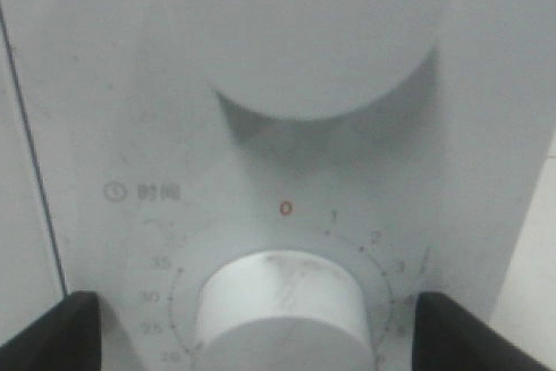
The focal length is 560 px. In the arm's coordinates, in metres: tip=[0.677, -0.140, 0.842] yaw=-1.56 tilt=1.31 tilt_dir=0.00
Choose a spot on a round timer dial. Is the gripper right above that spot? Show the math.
Round timer dial: at (281, 322)
Spot straight below the gripper: (260, 327)
Offset right in the image: about 0.003 m
Offset up in the image: about -0.010 m
Image right, in the arm's axes = (cos(yaw), sin(yaw)) = (cos(-1.56), sin(-1.56)) = (0.011, -1.000)
Image up, in the arm's axes = (-sin(yaw), cos(yaw)) = (1.000, 0.011)
Move = offset right * image right + offset up * image up = 0.003 * (0.011, -1.000) + (-0.010) * (1.000, 0.011) = (-0.010, -0.003) m
New position = tip + move = (0.677, -0.140) + (-0.010, -0.003) = (0.667, -0.143) m
Distance to move = sqrt((-0.010)^2 + (-0.003)^2) = 0.010 m
Lined up (within 0.02 m)? 0.010 < 0.02, so yes
